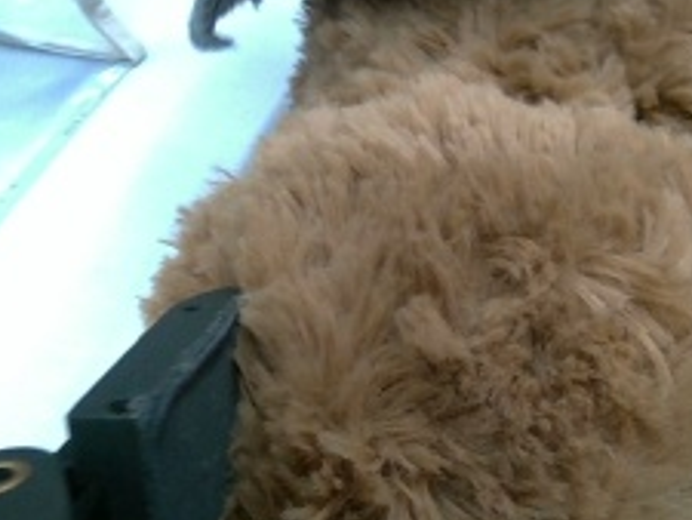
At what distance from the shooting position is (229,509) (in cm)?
8.6

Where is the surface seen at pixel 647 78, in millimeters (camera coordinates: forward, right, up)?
(125, 59, 35)

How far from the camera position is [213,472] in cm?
8.1

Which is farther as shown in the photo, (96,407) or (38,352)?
(38,352)

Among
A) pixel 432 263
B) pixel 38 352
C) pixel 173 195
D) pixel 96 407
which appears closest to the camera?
pixel 96 407

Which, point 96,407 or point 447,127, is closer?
point 96,407

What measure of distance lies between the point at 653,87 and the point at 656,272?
5.7cm

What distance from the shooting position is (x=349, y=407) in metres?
0.08

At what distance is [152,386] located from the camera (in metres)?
0.07

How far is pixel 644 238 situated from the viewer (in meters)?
0.09

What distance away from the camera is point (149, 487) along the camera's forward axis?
0.216ft

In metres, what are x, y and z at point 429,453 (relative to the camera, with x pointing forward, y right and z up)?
(0.080, 0.010, -0.024)

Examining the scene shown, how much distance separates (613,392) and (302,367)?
0.127 feet

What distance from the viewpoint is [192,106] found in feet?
0.97

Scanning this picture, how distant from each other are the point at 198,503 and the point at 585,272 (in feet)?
0.18

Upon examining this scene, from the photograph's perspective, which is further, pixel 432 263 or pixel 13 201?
pixel 13 201

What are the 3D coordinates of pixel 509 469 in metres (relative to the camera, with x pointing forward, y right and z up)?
(0.078, 0.020, -0.025)

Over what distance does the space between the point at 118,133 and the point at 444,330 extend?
0.785 feet

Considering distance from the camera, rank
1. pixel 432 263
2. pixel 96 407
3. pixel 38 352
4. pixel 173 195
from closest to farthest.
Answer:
pixel 96 407 → pixel 432 263 → pixel 38 352 → pixel 173 195

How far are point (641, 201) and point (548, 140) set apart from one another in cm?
1.6

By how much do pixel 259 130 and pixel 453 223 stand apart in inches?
8.05

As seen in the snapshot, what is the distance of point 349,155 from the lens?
0.327 feet

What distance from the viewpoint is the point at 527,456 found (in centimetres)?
7.8
